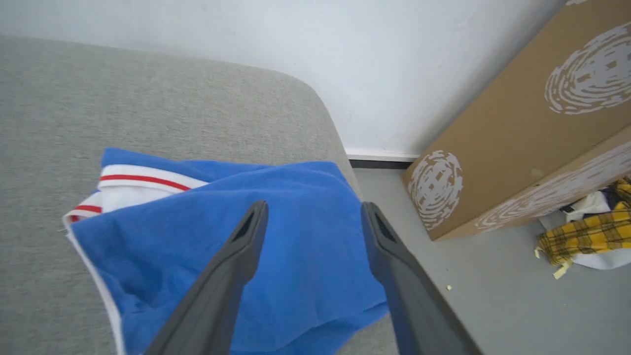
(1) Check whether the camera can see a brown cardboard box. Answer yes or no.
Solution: yes
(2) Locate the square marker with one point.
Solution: not in this picture
